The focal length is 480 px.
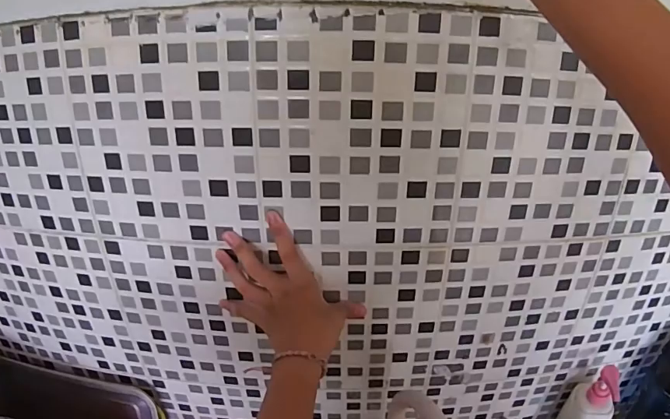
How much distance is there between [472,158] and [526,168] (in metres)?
0.060

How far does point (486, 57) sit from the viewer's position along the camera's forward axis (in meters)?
0.406

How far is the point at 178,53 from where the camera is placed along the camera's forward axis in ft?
1.334

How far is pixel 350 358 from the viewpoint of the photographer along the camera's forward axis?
61.4 centimetres

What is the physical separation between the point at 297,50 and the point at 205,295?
12.30 inches

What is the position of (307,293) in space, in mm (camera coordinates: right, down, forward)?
(-30, 90, 510)

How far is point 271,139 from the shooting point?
0.449 metres

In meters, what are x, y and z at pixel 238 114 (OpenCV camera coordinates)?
(-0.091, -0.087, 0.437)

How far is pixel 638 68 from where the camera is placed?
7.47 inches

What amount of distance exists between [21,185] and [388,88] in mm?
443

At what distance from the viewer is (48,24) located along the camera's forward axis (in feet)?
1.282

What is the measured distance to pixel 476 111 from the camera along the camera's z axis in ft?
1.417

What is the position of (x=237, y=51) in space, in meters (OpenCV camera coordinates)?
(-0.089, -0.138, 0.405)

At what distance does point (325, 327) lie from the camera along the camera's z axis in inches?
19.54

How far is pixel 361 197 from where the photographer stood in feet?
1.582

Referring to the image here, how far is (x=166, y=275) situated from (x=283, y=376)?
20.3cm

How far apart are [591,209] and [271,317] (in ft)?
1.233

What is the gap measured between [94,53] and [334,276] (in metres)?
0.347
